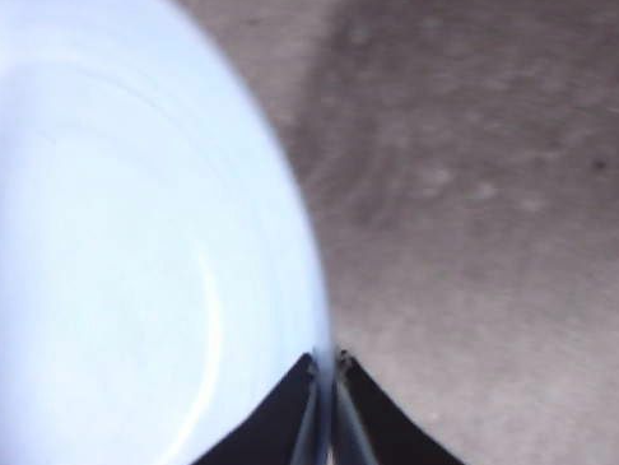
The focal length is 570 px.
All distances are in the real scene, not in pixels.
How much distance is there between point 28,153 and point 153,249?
0.155 ft

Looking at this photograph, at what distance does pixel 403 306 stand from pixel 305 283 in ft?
0.569

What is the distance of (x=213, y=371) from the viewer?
169 millimetres

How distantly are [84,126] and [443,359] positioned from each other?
0.226m

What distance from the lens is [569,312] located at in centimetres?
28.7

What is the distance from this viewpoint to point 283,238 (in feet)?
0.537

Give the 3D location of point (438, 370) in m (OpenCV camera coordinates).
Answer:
(0.073, 0.078, 0.318)

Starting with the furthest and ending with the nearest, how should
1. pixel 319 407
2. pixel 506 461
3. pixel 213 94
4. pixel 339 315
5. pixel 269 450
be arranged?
pixel 339 315
pixel 506 461
pixel 213 94
pixel 319 407
pixel 269 450

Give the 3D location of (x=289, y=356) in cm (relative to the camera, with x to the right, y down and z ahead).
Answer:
(-0.6, 3.5, 16.2)

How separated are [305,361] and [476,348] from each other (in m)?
0.211

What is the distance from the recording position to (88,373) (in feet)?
0.587

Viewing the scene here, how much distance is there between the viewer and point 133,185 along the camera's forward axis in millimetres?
170

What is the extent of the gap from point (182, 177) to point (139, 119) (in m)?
0.020

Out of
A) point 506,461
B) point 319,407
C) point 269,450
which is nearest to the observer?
point 269,450

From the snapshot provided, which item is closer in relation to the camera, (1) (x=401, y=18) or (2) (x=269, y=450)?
(2) (x=269, y=450)

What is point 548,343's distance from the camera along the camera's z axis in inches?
11.50

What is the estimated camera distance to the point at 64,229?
0.176m

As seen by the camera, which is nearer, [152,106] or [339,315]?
[152,106]

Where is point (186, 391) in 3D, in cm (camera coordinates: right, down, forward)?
(-3.7, 4.8, 17.1)

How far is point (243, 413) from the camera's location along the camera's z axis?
16.6cm

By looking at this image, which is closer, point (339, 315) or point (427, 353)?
point (427, 353)

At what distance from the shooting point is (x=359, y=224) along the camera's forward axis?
0.336 m

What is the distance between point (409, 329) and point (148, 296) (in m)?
0.189
